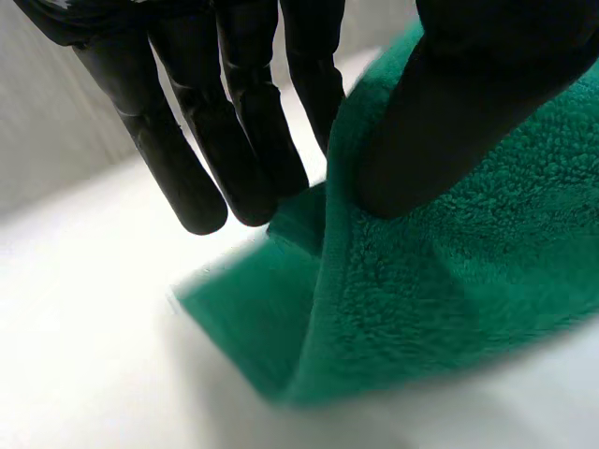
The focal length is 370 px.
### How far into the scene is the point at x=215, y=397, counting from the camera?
31 cm.

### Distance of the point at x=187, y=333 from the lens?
36 cm.

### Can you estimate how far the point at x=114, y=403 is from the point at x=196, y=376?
7 cm.

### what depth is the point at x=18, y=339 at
38 cm.

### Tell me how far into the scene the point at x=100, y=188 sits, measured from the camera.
61 cm.

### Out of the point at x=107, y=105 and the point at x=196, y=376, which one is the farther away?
The point at x=107, y=105.

